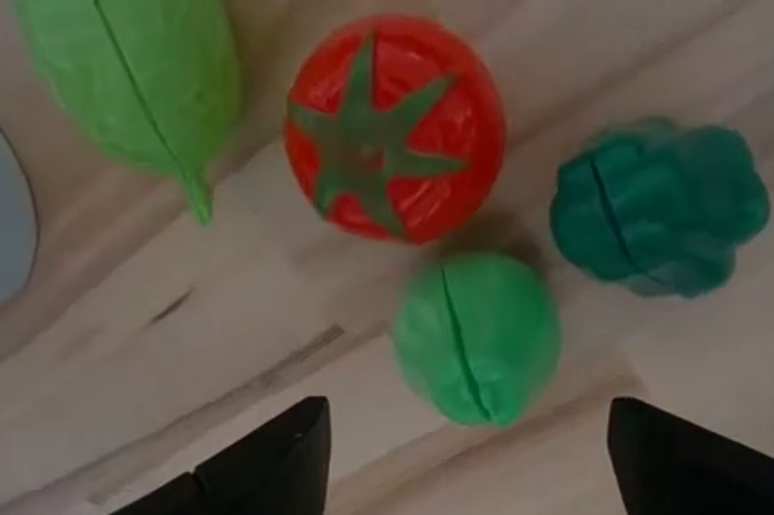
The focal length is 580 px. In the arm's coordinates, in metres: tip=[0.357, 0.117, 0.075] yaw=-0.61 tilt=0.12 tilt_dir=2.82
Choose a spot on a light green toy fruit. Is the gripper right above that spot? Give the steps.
Light green toy fruit: at (477, 323)
Spot straight below the gripper: (478, 353)
Offset right in the image ≈ 0.000 m
Offset up in the image ≈ 0.006 m
Image right, in the arm's axes = (cos(yaw), sin(yaw)) = (cos(-0.61), sin(-0.61)) = (0.820, -0.573)
Image up, in the arm's axes = (-sin(yaw), cos(yaw)) = (0.573, 0.820)
Move = offset right · image right + offset up · image up = 0.000 · (0.820, -0.573) + 0.006 · (0.573, 0.820) = (0.003, 0.005) m
New position = tip + move = (0.357, 0.117) + (0.003, 0.005) = (0.360, 0.122) m
Distance to move = √(0.003² + 0.005²) = 0.006 m
Lined up (within 0.02 m)? 0.006 < 0.02, so yes
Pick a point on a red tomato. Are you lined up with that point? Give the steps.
Red tomato: at (393, 144)
Spot straight below the gripper: (478, 353)
Offset right in the image ≈ -0.020 m
Offset up in the image ≈ 0.048 m
Image right, in the arm's axes = (cos(yaw), sin(yaw)) = (cos(-0.61), sin(-0.61)) = (0.820, -0.573)
Image up, in the arm's axes = (-sin(yaw), cos(yaw)) = (0.573, 0.820)
Move = offset right · image right + offset up · image up = -0.020 · (0.820, -0.573) + 0.048 · (0.573, 0.820) = (0.011, 0.051) m
New position = tip + move = (0.357, 0.117) + (0.011, 0.051) = (0.368, 0.168) m
Distance to move = √(0.011² + 0.051²) = 0.052 m
Lined up (within 0.02 m)? 0.052 ≥ 0.02, so no
